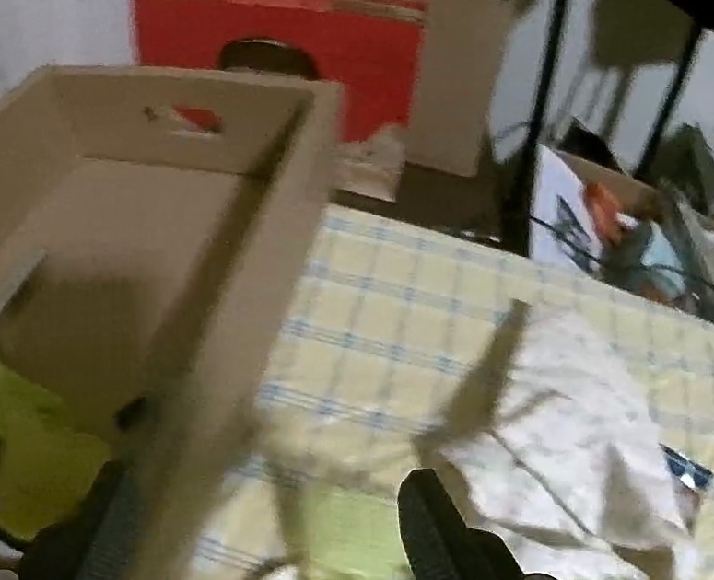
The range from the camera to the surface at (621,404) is 0.291 m.
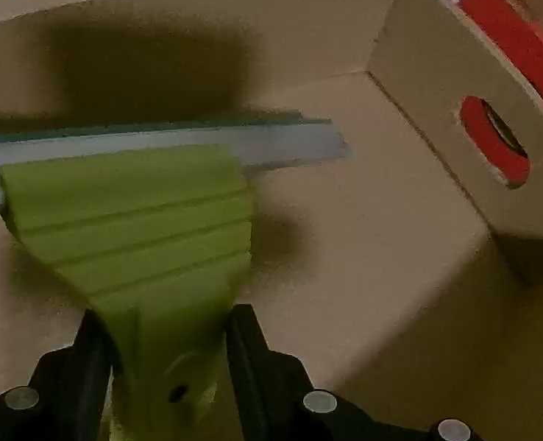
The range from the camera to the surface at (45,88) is 0.146 m.
